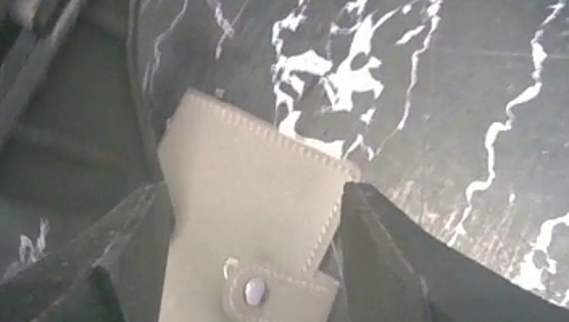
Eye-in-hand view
Distance of the spot at pixel column 316, row 216 relative to the spot at pixel column 424, row 78? Report lengths in millimeters.
Around 73 millimeters, point to point.

Distance of the spot at pixel column 297, row 309 relative to the spot at pixel column 560, row 28? Report lengths in millimeters.
Around 148 millimeters, point to point.

Distance of the spot at pixel column 252, row 161 relative to the spot at pixel column 403, row 42? Report lengths in millimeters.
Around 79 millimeters, point to point.

what depth is the spot at pixel column 397, row 248 at
Report lengths in millimeters.
103 millimeters or so.

For this image, determine the depth of the spot at pixel column 252, row 161. Report lengths in millimeters.
About 256 millimeters from the camera.

Estimate the camera's range to the spot at pixel column 424, row 78. Report lengths in millimeters.
Roughly 275 millimeters.

Checking: how far is the spot at pixel column 403, row 42 from my camera right now? Report lengths in millimeters.
Depth: 279 millimeters.

depth from camera for the spot at pixel column 297, row 309
Report lengths in millimeters.
That's 243 millimeters.

